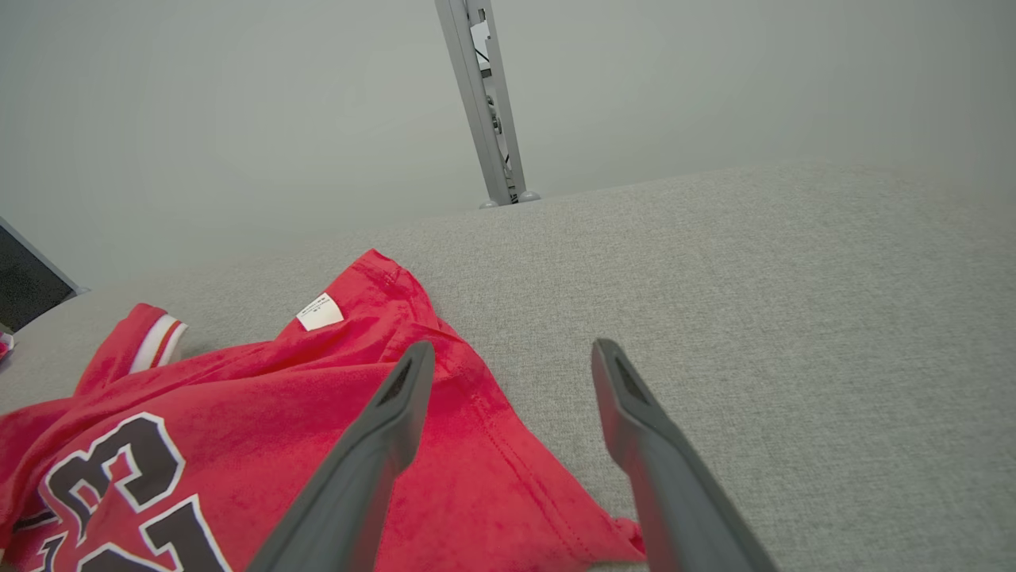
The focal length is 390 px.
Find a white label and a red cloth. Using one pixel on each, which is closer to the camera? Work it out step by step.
White label: pixel (322, 314), depth ≈ 25.7 cm
Red cloth: pixel (181, 447), depth ≈ 16.6 cm
Compare the depths: 16.6 < 25.7
Closer: red cloth
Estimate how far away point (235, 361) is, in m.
0.222
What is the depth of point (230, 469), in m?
0.167
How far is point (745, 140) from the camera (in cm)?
58.3
